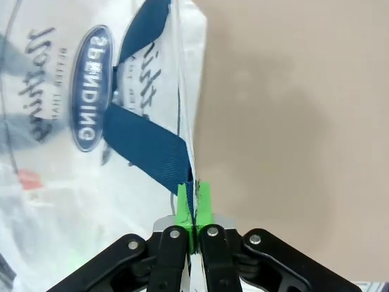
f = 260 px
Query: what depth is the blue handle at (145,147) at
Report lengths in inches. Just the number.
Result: 7.3
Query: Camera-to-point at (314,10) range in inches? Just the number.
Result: 12.0
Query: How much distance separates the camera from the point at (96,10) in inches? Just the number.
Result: 9.2
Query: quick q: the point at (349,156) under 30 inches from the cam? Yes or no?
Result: yes
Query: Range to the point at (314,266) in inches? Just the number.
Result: 3.1
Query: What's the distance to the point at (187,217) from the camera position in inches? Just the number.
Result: 4.7
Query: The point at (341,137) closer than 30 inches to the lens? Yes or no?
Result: yes
